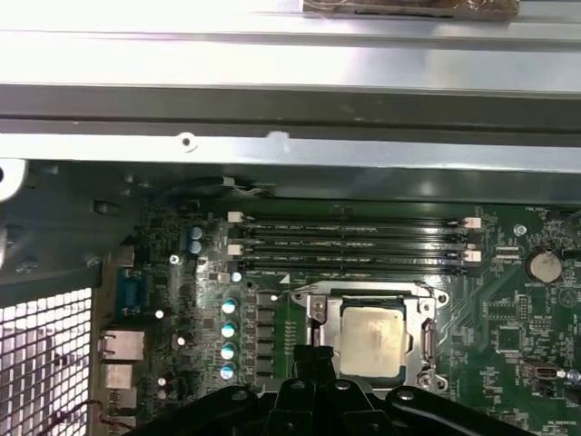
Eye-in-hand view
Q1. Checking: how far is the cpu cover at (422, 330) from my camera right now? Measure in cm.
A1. 22.9 centimetres

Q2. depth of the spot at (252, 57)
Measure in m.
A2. 0.270 metres

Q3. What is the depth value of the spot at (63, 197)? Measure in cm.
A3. 12.8 centimetres

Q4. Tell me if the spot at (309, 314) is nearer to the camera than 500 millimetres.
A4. Yes

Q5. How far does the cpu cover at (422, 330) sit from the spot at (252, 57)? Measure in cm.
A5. 22.7 centimetres

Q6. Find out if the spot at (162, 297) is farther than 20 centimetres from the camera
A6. Yes

